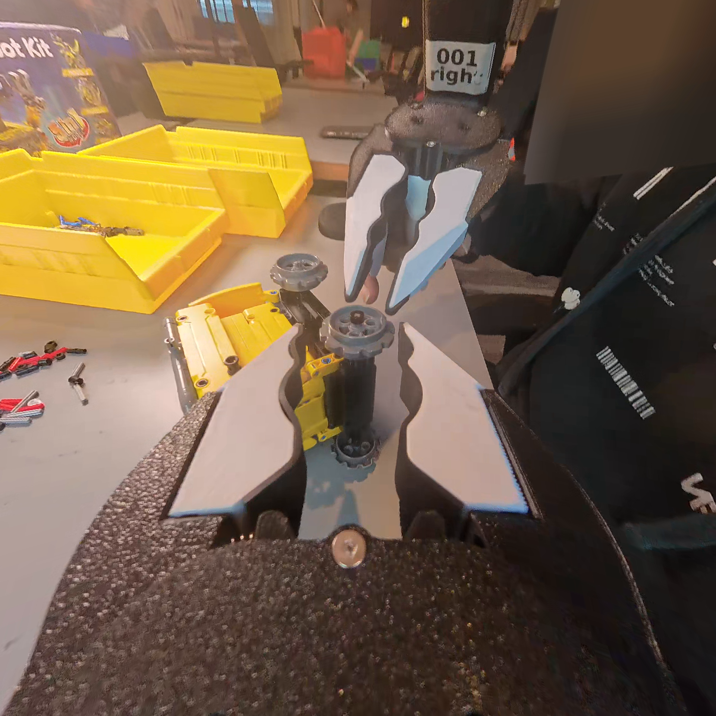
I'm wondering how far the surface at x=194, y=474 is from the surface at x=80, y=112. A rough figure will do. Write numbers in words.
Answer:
Seventy-three centimetres
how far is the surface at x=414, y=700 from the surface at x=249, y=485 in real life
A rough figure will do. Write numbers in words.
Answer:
Four centimetres
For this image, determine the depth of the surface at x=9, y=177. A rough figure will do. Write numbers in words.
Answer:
Forty-two centimetres
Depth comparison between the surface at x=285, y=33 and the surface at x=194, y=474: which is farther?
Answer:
The surface at x=285, y=33
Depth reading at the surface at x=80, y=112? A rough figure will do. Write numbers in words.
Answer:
Forty-nine centimetres
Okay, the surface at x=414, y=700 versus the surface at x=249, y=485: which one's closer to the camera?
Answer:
The surface at x=414, y=700
